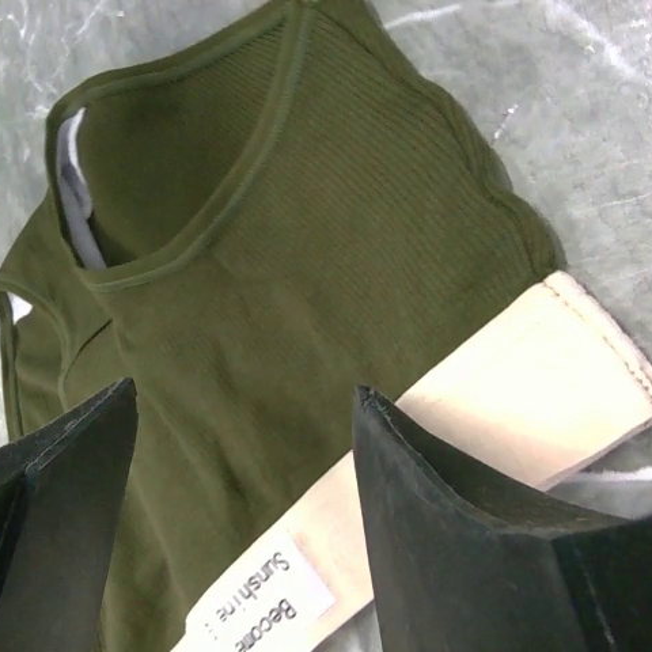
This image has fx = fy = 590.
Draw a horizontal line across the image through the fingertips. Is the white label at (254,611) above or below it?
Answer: below
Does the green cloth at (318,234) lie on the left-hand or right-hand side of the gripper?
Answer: right
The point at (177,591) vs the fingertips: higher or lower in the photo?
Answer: lower
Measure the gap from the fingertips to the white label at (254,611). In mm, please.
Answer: 85 millimeters
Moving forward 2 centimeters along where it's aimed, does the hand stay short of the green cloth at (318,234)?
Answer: yep
